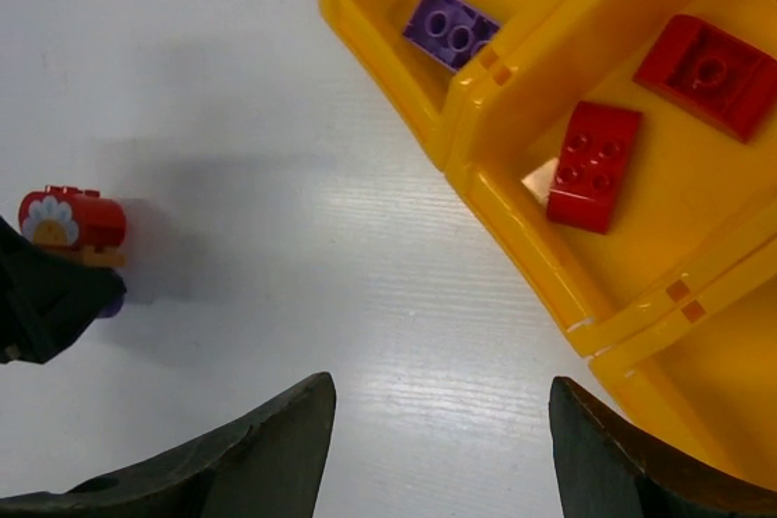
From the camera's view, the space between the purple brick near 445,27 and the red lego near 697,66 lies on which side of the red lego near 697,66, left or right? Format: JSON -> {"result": "left"}
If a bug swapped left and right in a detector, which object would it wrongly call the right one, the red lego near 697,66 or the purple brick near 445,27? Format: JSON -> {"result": "the purple brick"}
